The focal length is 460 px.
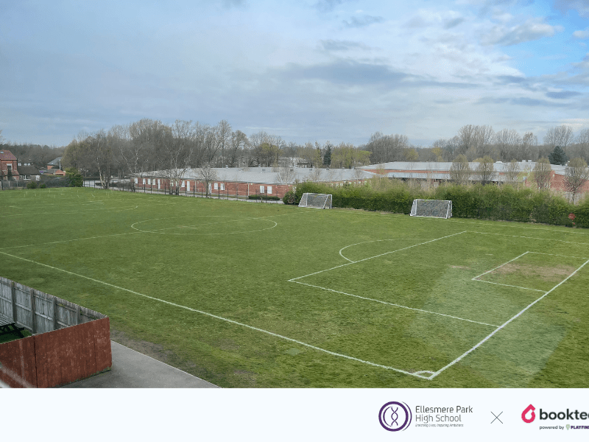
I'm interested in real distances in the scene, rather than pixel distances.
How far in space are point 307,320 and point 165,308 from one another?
13.8 feet

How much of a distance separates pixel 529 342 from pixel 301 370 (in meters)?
5.79

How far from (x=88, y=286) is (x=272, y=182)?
147 feet

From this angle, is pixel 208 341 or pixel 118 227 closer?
pixel 208 341

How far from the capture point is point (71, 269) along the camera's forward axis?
1762 centimetres

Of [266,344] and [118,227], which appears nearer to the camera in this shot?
[266,344]

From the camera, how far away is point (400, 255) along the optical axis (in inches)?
844

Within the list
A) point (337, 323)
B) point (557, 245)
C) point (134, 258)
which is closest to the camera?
point (337, 323)

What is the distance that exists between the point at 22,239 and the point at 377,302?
786 inches

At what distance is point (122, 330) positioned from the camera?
1144 centimetres

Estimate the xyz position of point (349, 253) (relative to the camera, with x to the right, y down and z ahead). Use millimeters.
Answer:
(2586, 1546, 21604)

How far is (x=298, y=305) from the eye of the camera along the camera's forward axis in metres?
13.7

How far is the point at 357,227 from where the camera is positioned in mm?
30667

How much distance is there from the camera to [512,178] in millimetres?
59495

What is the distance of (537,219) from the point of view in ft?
114

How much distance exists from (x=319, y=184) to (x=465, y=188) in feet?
48.1

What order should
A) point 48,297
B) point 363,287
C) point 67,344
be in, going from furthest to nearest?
1. point 363,287
2. point 48,297
3. point 67,344

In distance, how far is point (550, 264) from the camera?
65.7 ft

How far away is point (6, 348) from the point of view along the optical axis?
7.47 m

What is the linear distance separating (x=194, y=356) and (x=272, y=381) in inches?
82.4

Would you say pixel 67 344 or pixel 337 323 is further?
pixel 337 323

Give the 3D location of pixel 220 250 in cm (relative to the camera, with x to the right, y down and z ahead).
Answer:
(-355, 143, 2192)

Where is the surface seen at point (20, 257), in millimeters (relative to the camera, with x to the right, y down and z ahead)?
(-12002, 1595, 19900)
